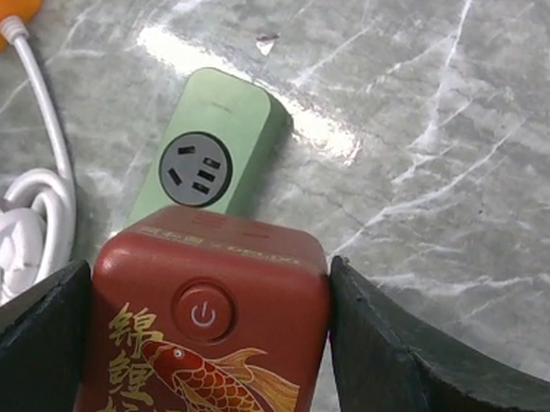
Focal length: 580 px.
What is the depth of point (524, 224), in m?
0.258
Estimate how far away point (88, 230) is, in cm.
32.5
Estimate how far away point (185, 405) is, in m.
0.132
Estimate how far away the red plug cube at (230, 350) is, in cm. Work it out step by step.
Actual span ≈ 5.2 cm
Opposite edges: (93, 320), (317, 370)
Span in pixels = √((317 - 93)² + (370 - 320)²) = 230 px
Depth = focal length · actual span / span in pixels = 580 · 5.2 / 230 = 13.1 cm
